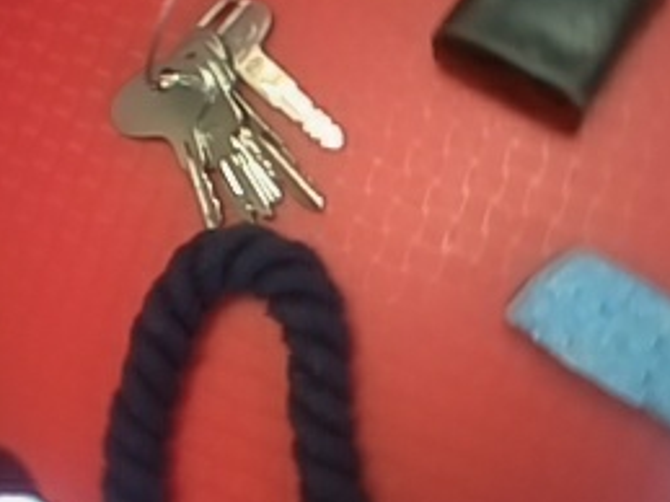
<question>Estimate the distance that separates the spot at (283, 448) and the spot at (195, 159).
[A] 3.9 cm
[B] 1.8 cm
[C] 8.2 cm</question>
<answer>[C]</answer>
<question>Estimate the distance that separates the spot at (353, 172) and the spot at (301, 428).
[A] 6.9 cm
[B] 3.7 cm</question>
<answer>[A]</answer>
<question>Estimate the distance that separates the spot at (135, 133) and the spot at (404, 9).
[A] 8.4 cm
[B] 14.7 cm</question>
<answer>[A]</answer>
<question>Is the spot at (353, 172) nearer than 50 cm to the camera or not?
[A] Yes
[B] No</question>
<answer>[A]</answer>
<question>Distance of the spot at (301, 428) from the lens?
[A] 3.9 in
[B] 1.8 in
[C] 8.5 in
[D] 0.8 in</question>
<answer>[C]</answer>
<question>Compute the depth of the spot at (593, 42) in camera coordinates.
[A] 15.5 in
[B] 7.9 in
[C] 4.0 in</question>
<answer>[B]</answer>
